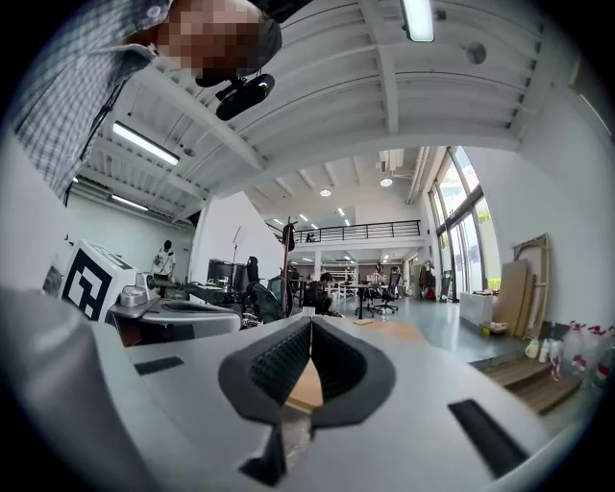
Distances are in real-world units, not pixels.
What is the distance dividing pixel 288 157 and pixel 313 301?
243.6cm

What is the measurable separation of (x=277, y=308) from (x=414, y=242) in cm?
597.7

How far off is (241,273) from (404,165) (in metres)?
6.553

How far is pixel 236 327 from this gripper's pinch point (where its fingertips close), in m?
0.090

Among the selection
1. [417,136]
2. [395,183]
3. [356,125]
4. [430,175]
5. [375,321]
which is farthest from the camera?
[395,183]

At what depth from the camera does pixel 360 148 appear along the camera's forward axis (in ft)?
5.022

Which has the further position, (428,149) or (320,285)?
(428,149)

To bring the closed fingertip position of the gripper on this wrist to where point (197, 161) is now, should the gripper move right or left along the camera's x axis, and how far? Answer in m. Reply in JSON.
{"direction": "left", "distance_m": 2.010}

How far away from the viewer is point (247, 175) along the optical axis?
2.239 metres

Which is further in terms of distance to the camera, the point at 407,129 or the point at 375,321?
the point at 407,129

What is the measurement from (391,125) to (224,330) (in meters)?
2.044

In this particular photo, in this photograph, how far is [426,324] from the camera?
6.731ft

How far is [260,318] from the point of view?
4.679ft

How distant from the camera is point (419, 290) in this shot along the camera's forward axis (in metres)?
4.656

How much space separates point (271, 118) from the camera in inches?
55.65

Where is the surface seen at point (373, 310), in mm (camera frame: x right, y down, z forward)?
(1436, 1478, 3017)

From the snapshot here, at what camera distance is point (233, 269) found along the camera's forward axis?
10.271 feet

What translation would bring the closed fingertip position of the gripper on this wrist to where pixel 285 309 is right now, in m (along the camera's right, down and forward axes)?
(-0.204, 0.487, 1.060)

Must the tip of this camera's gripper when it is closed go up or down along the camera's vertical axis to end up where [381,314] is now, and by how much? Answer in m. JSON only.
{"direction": "down", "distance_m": 1.486}

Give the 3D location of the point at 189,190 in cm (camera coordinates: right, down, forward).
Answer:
(-264.6, -122.3, 251.4)

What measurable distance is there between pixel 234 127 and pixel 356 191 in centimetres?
560.8

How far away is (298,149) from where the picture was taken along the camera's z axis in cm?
183.5

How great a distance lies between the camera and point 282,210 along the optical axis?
21.272 ft

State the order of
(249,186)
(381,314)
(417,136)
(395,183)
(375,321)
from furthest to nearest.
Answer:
(395,183) → (381,314) → (249,186) → (417,136) → (375,321)

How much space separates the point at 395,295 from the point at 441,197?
3787 millimetres

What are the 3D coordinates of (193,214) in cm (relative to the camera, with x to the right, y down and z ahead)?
(-356.7, -97.0, 366.3)

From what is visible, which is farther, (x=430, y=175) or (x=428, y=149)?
(x=430, y=175)
